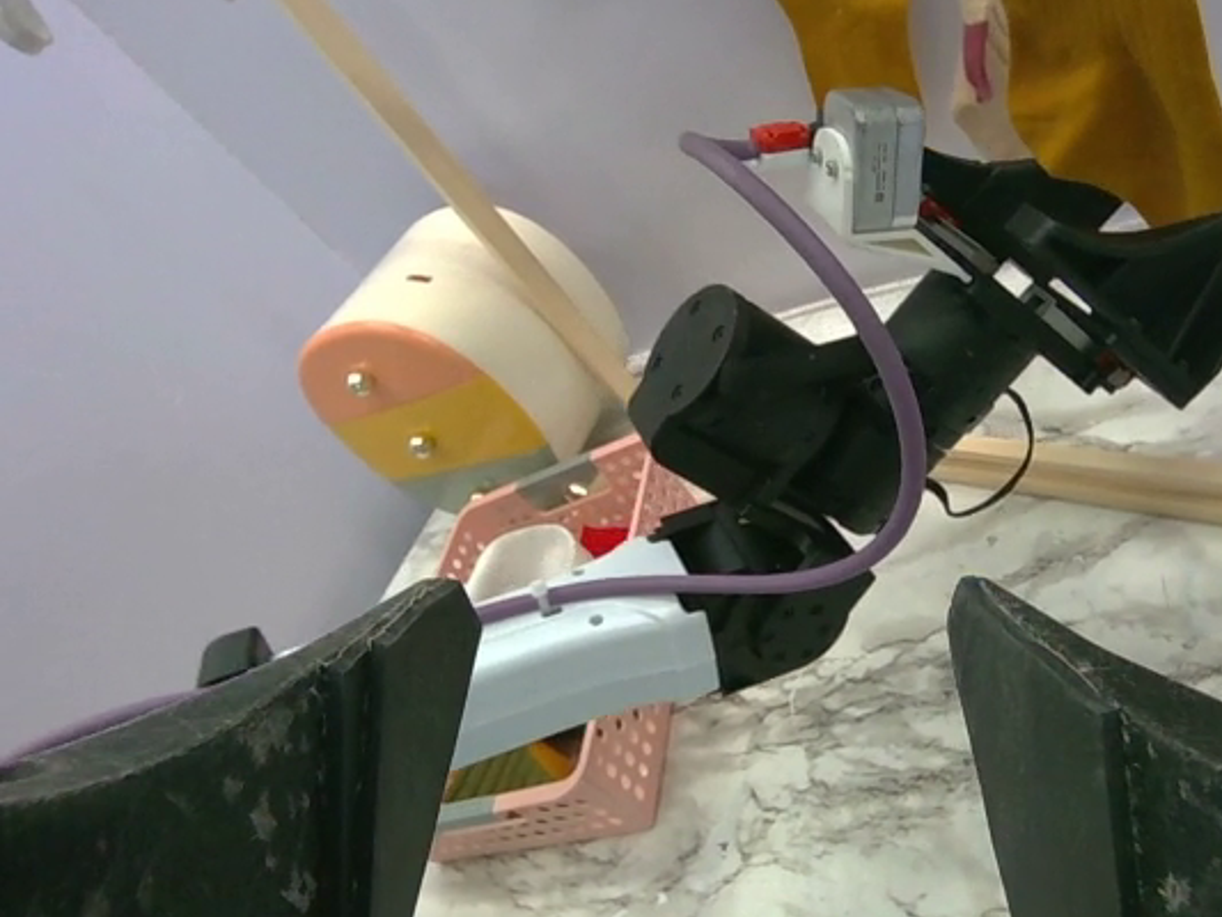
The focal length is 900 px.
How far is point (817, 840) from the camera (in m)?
0.491
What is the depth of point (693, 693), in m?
0.382
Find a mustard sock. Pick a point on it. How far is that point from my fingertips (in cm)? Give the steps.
Where the fingertips would meet: pixel (705, 601), depth ~ 14.9 cm
Mustard sock: pixel (1117, 111), depth ~ 34.9 cm
Forward = object depth - fingertip depth = 34.9 - 14.9 = 20.0 cm
Right of the fingertips ~ 15.4 cm
Down from the fingertips ~ -16.6 cm
Straight-line distance = sqrt(forward**2 + right**2 + down**2) = sqrt(20.0**2 + 15.4**2 + (-16.6)**2) = 30.2 cm
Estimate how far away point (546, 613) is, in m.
0.370
